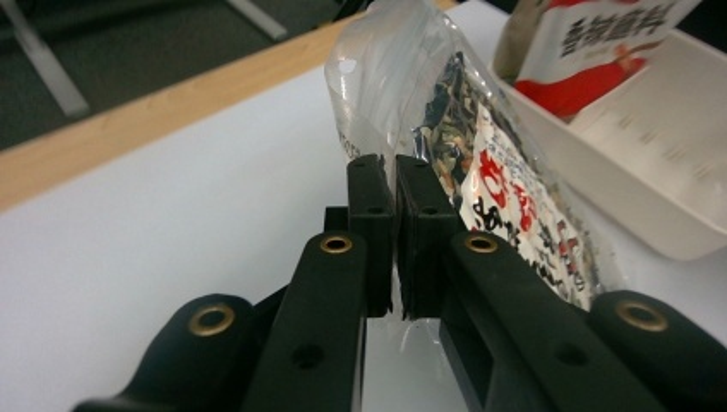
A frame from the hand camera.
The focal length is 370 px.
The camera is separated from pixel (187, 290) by twenty-three centimetres.
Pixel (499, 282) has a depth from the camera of six centimetres.
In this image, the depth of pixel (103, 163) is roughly twenty-eight centimetres.
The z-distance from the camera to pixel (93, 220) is twenty-four centimetres.
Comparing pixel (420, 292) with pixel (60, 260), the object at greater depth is pixel (60, 260).
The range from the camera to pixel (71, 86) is one hundred eighteen centimetres.
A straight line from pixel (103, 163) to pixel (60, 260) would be eight centimetres long.
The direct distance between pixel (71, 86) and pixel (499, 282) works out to one hundred fifty-two centimetres.
